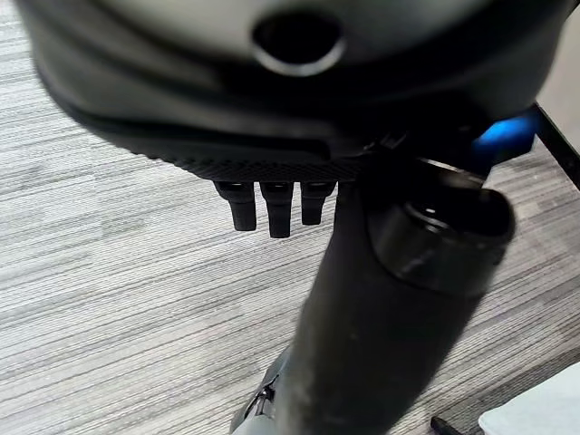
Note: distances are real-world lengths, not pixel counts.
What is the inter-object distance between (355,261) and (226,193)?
77 mm

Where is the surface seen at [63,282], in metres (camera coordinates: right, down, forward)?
(-0.384, 0.086, 0.447)

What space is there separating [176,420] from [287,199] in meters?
0.438

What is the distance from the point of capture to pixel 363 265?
77mm

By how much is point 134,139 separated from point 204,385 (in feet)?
1.486

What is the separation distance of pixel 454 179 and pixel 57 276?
58.3 cm

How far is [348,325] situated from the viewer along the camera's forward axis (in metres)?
0.085

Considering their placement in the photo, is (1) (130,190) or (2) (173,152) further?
(1) (130,190)

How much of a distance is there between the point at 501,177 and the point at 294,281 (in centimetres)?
49.6

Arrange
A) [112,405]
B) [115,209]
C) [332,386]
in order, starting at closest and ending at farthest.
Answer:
[332,386], [112,405], [115,209]

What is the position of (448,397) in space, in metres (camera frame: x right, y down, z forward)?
(0.235, 0.272, 0.446)

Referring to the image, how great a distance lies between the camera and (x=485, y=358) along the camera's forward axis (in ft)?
1.542

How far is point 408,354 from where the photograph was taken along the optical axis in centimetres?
8.1

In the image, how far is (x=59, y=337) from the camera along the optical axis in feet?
1.386

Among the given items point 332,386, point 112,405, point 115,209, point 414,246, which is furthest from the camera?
point 115,209

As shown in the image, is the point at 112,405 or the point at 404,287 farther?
the point at 112,405

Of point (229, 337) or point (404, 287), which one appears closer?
point (404, 287)

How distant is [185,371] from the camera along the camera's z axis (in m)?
0.424

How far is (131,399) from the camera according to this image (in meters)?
0.407

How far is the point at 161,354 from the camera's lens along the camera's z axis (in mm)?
428

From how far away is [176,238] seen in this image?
48.5 cm

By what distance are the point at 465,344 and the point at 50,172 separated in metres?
0.792

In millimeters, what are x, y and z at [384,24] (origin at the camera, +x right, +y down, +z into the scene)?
(14, -35, 47)
